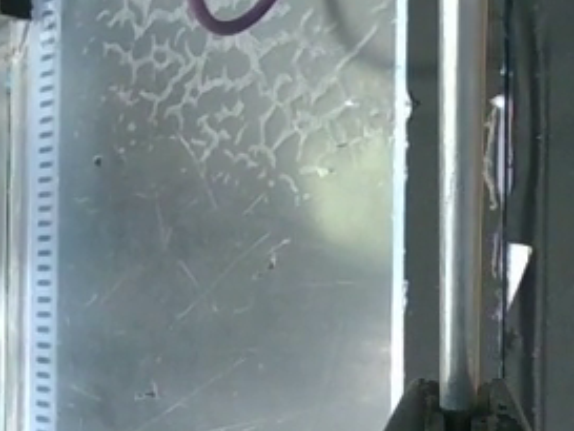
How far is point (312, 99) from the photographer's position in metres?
0.50

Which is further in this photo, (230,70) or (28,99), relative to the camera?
(28,99)

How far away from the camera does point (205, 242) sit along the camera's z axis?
0.56 metres

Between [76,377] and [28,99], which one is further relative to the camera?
[28,99]

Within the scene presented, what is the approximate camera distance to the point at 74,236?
678 millimetres

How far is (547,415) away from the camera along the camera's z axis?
0.37 meters

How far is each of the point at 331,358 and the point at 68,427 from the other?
27.7 cm

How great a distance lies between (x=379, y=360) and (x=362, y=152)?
4.12 inches

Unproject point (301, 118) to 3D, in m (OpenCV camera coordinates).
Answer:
(0.010, -0.051, 0.501)

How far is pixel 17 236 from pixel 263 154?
0.973 feet

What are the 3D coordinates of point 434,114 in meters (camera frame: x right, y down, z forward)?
(0.069, -0.047, 0.426)

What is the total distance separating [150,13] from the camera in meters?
0.62

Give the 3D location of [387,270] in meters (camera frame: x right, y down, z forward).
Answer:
(0.050, 0.027, 0.444)

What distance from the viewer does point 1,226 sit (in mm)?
767

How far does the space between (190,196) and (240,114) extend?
0.213 feet

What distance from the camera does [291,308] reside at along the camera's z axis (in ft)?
1.64

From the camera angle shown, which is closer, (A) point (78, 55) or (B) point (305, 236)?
(B) point (305, 236)

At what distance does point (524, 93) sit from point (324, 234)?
5.46 inches

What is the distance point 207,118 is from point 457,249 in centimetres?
46.2

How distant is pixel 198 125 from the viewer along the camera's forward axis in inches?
22.56

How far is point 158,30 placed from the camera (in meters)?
0.61

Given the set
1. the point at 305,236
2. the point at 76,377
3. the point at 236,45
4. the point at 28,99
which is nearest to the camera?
the point at 305,236

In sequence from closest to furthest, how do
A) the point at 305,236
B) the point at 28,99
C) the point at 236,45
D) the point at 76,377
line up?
the point at 305,236
the point at 236,45
the point at 76,377
the point at 28,99
